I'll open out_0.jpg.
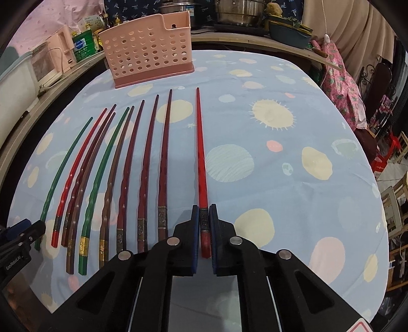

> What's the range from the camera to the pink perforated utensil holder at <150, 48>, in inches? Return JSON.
{"answer_in": 8.8}
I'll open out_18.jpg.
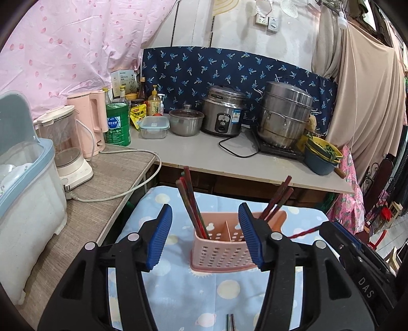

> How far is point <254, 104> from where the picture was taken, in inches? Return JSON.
{"answer_in": 38.9}
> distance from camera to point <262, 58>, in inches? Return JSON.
{"answer_in": 31.3}
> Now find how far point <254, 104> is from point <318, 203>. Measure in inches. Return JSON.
{"answer_in": 30.9}
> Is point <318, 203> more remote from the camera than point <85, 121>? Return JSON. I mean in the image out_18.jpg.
{"answer": true}
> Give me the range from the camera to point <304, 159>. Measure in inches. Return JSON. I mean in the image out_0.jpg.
{"answer_in": 6.0}
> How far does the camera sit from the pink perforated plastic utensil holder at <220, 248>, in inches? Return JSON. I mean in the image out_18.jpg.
{"answer_in": 9.1}
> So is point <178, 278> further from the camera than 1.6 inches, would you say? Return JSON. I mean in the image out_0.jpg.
{"answer": true}
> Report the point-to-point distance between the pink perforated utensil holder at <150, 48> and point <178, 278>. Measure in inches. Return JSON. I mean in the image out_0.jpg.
{"answer_in": 13.9}
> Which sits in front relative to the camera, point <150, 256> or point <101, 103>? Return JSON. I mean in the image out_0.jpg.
{"answer": "point <150, 256>"}
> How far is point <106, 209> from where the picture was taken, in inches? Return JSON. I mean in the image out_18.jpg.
{"answer_in": 12.6}
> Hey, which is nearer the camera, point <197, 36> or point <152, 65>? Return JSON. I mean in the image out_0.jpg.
{"answer": "point <152, 65>"}
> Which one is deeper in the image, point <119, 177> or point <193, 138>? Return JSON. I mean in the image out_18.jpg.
{"answer": "point <193, 138>"}
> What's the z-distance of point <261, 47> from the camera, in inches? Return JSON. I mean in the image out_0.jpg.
{"answer_in": 20.3}
